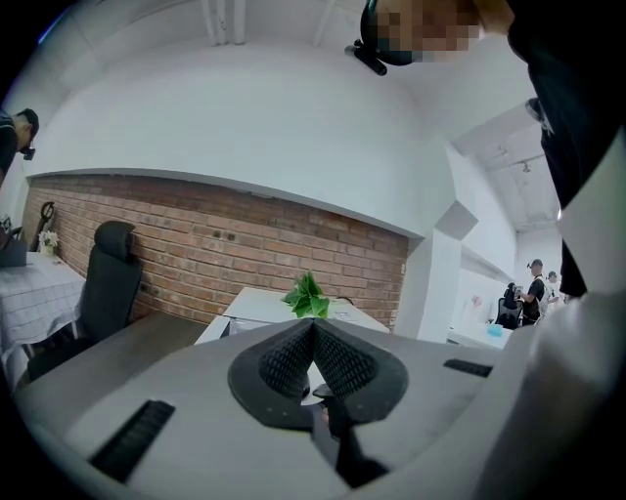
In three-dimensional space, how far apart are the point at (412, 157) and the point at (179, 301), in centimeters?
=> 141
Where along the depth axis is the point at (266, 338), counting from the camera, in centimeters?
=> 8
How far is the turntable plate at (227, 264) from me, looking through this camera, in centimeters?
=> Can't see any turntable plate
